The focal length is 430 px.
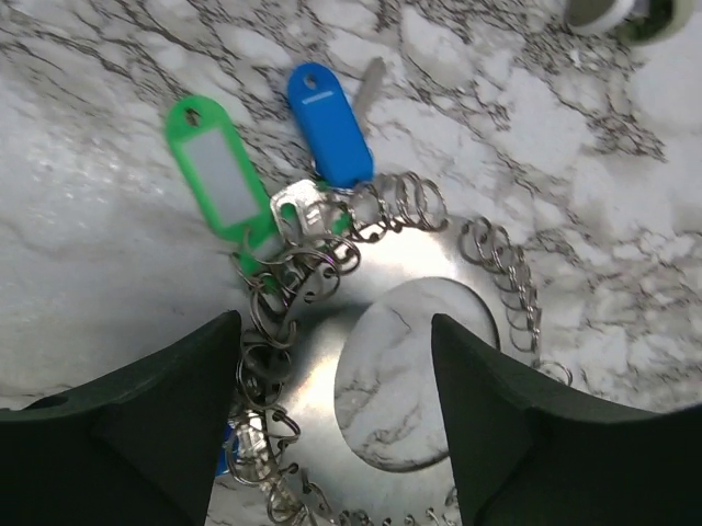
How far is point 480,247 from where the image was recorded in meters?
0.197

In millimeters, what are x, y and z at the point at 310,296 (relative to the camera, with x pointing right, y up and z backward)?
(-16, -10, -161)

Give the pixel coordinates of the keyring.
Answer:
(313, 367)

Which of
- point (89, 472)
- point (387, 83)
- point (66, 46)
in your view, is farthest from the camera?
point (387, 83)

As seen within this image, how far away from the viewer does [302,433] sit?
0.168 m

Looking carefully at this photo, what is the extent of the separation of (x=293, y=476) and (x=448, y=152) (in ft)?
0.482

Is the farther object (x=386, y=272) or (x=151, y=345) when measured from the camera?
(x=386, y=272)

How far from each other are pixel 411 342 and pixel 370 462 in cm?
5.4

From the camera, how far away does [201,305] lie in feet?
0.485

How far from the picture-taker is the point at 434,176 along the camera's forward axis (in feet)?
0.599

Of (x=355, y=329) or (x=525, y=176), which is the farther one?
(x=525, y=176)

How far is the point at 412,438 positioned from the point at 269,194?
0.123m

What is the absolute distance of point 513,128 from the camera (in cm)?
19.8

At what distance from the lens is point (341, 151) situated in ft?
0.503

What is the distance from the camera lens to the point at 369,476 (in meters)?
0.184

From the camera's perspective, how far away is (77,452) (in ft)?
0.199

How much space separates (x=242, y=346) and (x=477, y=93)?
145mm

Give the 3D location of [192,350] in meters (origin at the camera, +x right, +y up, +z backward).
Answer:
(-0.041, -0.020, -0.107)
